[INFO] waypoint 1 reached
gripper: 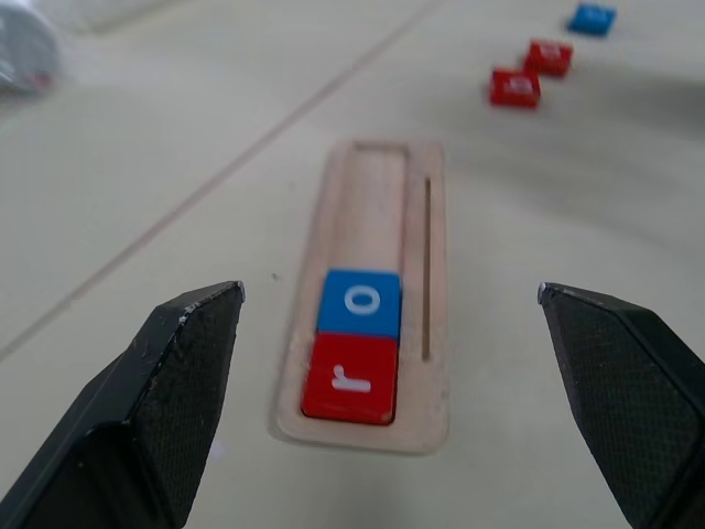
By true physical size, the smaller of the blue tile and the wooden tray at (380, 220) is the blue tile.
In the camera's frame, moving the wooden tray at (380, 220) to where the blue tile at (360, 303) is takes 0.01 m left, 0.04 m down and 0.04 m back.
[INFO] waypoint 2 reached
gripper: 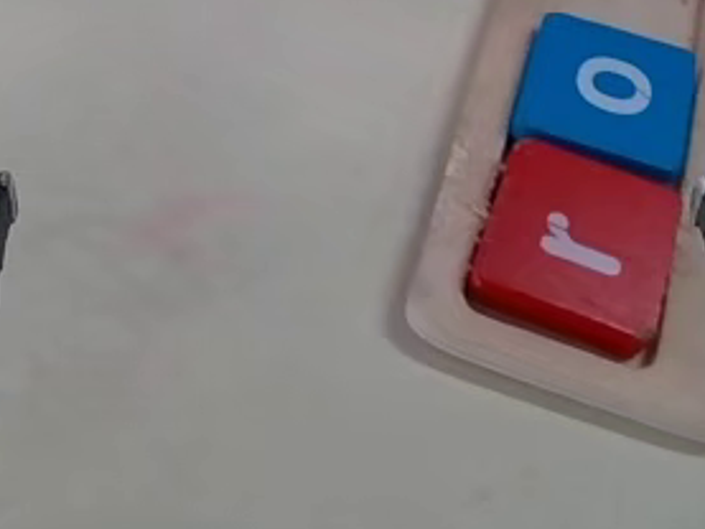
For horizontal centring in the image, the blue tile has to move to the left.
